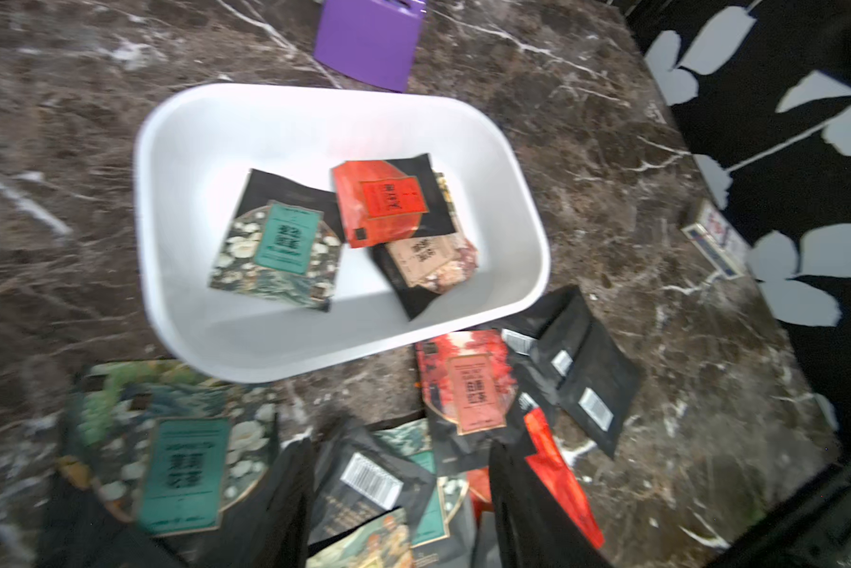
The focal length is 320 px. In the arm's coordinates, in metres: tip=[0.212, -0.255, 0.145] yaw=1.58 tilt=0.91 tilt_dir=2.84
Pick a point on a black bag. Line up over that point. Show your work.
Black bag: pixel (371, 476)
Spot straight below the gripper: (341, 437)
Gap right in the image ≈ 0.020 m
Gap up in the image ≈ -0.021 m
Image right, in the arm's axes = (cos(yaw), sin(yaw)) = (cos(1.58), sin(1.58)) = (-0.009, 1.000)
Image up, in the arm's axes = (-sin(yaw), cos(yaw)) = (-1.000, -0.009)
Move = gap right · image right + gap up · image up = 0.020 · (-0.009, 1.000) + (-0.021) · (-1.000, -0.009) = (0.021, 0.020) m
Goal = tip + move = (0.212, -0.255) + (0.021, 0.020) = (0.233, -0.235) m
Distance to move = √(0.021² + 0.020²) = 0.029 m
Already lined up (within 0.02 m)? 0.029 ≥ 0.02, so no
